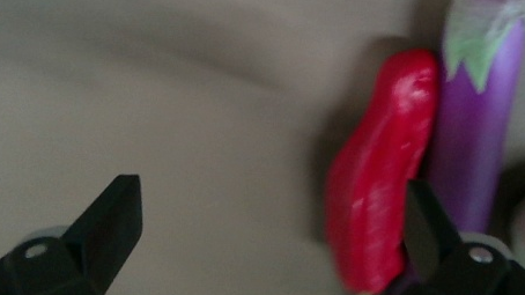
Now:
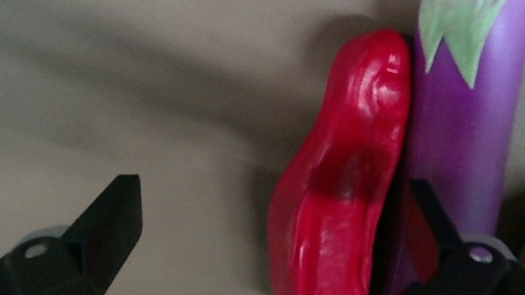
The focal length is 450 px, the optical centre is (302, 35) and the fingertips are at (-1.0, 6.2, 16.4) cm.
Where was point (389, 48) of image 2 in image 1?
[421, 63]
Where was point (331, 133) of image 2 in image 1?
[377, 124]
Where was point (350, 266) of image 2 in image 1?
[392, 216]
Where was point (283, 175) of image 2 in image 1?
[340, 151]
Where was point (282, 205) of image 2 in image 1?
[339, 174]
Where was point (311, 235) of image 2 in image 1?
[362, 195]
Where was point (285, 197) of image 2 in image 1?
[341, 168]
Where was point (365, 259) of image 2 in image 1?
[401, 212]
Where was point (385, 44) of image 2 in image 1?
[418, 60]
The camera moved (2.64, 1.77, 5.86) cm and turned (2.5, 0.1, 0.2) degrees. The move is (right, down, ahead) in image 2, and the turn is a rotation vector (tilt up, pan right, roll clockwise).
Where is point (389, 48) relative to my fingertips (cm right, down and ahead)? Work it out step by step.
Same point in image 1: (421, 63)
Lens distortion: small
With the camera's turn undone = (421, 63) rotated by (-2.5, -0.1, -0.2) degrees = (421, 82)
Shift in y = 82 − 48 = 34 px
Pixels from centre = 82 − 35 = 47 px
Depth = (focal length × move down − pixels from centre × move ahead) ÷ shift = (450 × 1.77 − 47 × 5.86) ÷ 34 = (796.5 − 275.42) ÷ 34 = 521.08 ÷ 34 = 15.3 cm
Right of the camera = (x − centre x) × depth ÷ focal length = (389 − 302) × 15.3 ÷ 450 = 3.0 cm
Down from the camera = (y − centre y) × depth ÷ focal length = (48 − 35) × 15.3 ÷ 450 = 0.4 cm
Offset = (right, down, depth) − fingertips = (3.0, 0.4, 15.3) − (-1.0, 6.2, 16.4) = (4.0, -5.8, -1.1) cm
Between the fingers? no
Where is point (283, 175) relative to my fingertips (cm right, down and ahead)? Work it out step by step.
Same point in image 1: (340, 151)
Lens distortion: small
With the camera's turn undone = (340, 151) rotated by (-2.5, -0.1, -0.2) degrees = (340, 172)
Shift in x = 340 − 283 = 57 px
Pixels from centre = 340 − 302 = 38 px
Depth = (focal length × move right − pixels from centre × move ahead) ÷ shift = (450 × 2.64 − 38 × 5.86) ÷ 57 = (1188 − 222.68) ÷ 57 = 965.32 ÷ 57 = 16.9 cm
Right of the camera = (x − centre x) × depth ÷ focal length = (283 − 302) × 16.9 ÷ 450 = -0.7 cm
Down from the camera = (y − centre y) × depth ÷ focal length = (175 − 35) × 16.9 ÷ 450 = 5.3 cm
Offset = (right, down, depth) − fingertips = (-0.7, 5.3, 16.9) − (-1.0, 6.2, 16.4) = (0.3, -0.9, 0.5) cm
Between the fingers? maybe
